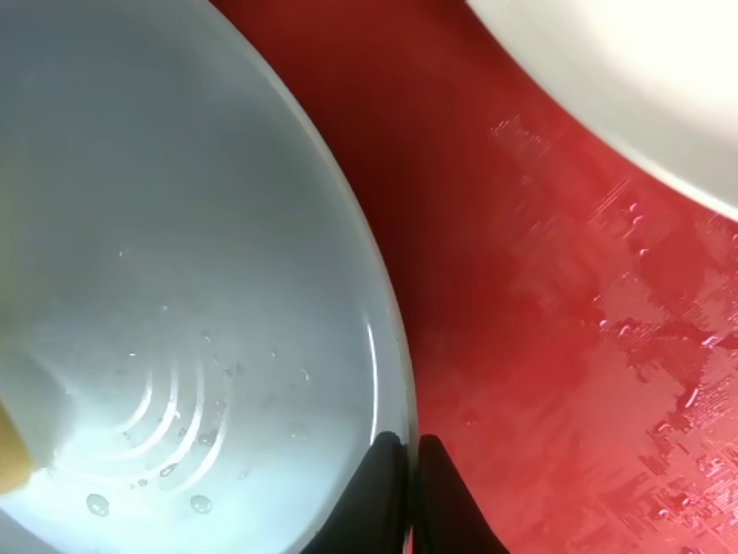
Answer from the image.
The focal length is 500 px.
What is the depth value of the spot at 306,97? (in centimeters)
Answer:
9.8 centimeters
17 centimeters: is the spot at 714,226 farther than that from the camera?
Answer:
no
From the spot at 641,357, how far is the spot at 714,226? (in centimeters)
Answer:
2.7 centimeters
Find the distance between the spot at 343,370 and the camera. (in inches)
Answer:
4.3 inches
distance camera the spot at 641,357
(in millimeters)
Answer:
90 millimeters
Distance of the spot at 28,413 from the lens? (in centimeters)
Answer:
14.1 centimeters
